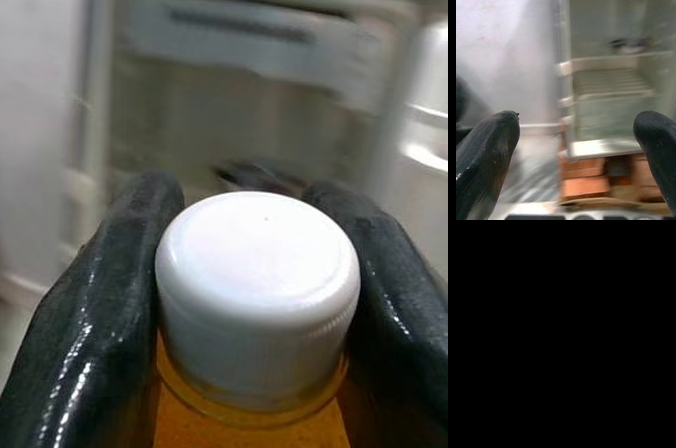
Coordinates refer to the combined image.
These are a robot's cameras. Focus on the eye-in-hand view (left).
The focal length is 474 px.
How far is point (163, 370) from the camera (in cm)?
6.4
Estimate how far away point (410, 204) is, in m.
0.51
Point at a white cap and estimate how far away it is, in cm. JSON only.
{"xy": [257, 292], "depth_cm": 5.8}
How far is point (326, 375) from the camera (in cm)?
6.3
